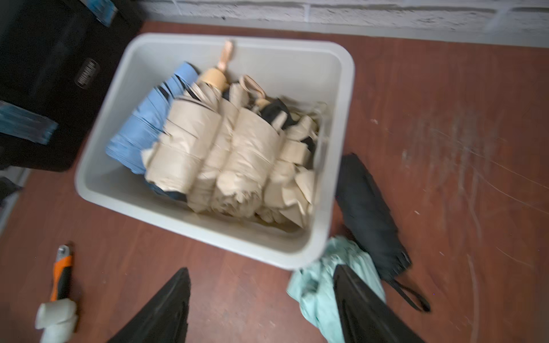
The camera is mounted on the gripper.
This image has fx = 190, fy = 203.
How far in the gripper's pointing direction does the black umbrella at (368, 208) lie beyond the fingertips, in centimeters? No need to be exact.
Depth-wise, along the approach, the black umbrella at (368, 208) lies in front of the fingers by 14 cm.
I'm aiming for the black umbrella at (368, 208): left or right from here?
The lateral correction needed for the black umbrella at (368, 208) is to the right.
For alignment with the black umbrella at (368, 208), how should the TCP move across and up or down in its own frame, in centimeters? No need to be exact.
To line the gripper up with the black umbrella at (368, 208) in its own frame, it should move 13 cm right and 7 cm down.
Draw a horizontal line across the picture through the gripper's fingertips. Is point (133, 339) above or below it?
In the picture, point (133, 339) is below the gripper's fingertips.
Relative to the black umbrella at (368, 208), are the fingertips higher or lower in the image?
In the image, the fingertips appear lower than the black umbrella at (368, 208).
